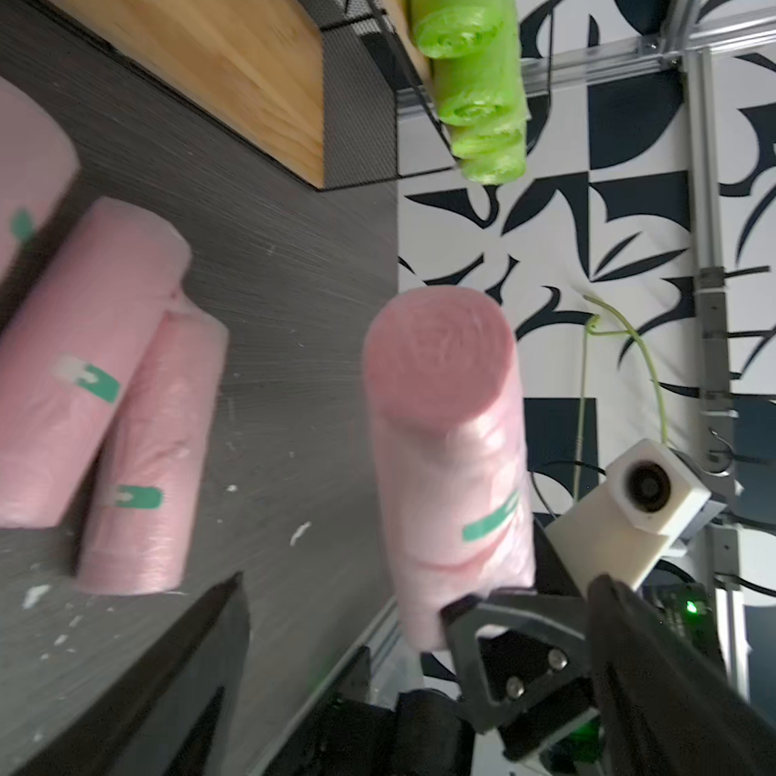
<question>Where does the pink roll at pixel 462,533 sit laterally compared with the fingertips? A rough figure will do.</question>
<answer>right: 17 mm</answer>
<question>Along the direction of approach, how far does the pink roll at pixel 462,533 lie ahead of the tips? A rough figure will do.</question>
<answer>42 mm</answer>
